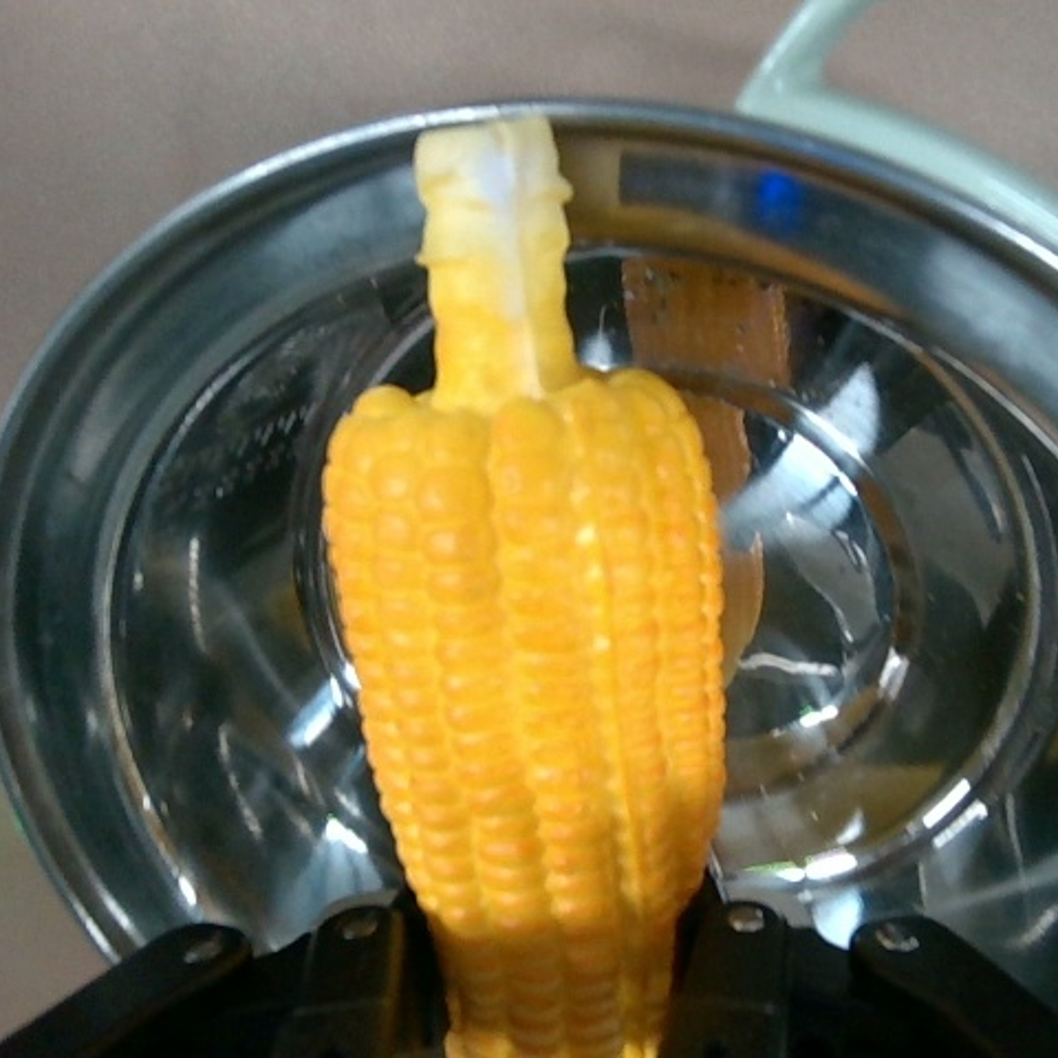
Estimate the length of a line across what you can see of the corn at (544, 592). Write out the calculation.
Physical span ≈ 4.9 cm
Endpoints: (342, 621), (720, 567)
Span in the image = √((720 − 342)² + (621 − 567)²) = 382 px
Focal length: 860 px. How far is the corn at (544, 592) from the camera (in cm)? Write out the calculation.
Depth = focal length × physical span ÷ span in the image = 860 × 4.9 ÷ 382 = 11.0 cm
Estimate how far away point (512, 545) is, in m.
0.101
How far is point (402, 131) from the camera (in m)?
0.117
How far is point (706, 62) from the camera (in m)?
0.219
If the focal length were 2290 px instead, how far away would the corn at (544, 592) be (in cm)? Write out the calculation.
Depth = focal length × physical span ÷ span in the image = 2290 × 4.9 ÷ 382 = 29.4 cm
